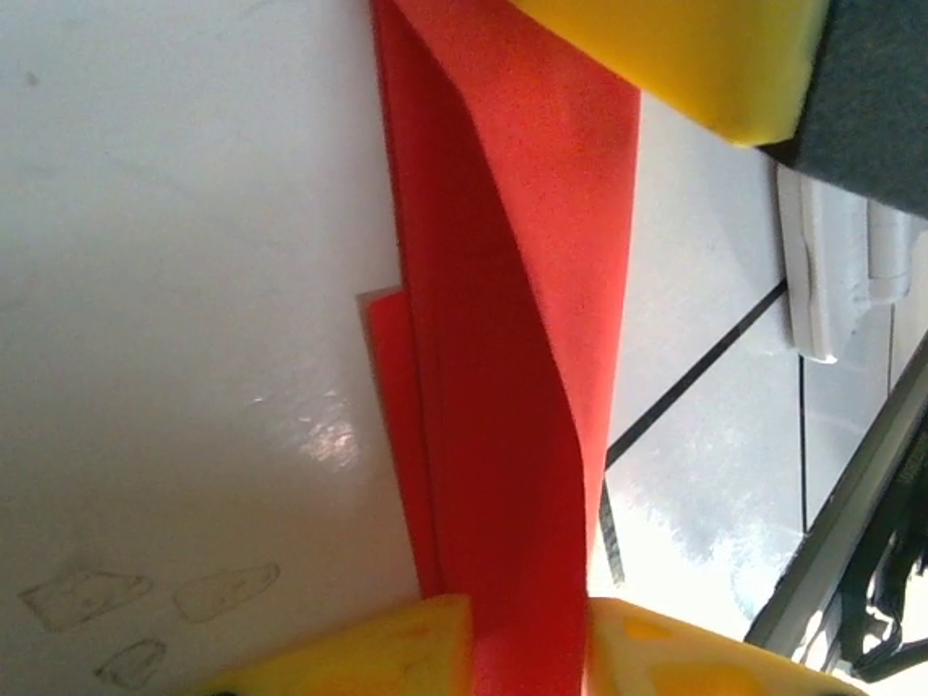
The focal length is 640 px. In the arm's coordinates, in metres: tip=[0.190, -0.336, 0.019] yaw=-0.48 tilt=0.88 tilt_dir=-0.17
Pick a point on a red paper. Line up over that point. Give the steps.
Red paper: pixel (513, 133)
Going straight down, the gripper lands at: (525, 626)
Offset right in the picture ≈ 0.001 m
Offset up in the picture ≈ 0.068 m
Picture right, in the arm's axes = (cos(yaw), sin(yaw)) = (cos(-0.48), sin(-0.48)) = (0.887, -0.462)
Picture up, in the arm's axes = (-sin(yaw), cos(yaw)) = (0.462, 0.887)
Move = offset right · picture right + offset up · picture up = 0.001 · (0.887, -0.462) + 0.068 · (0.462, 0.887) = (0.032, 0.060) m
New position = tip + move = (0.190, -0.336) + (0.032, 0.060) = (0.222, -0.276) m
Length of the move = √(0.032² + 0.060²) = 0.068 m
Lined up to begin with (within 0.02 m)? 0.068 ≥ 0.02, so no
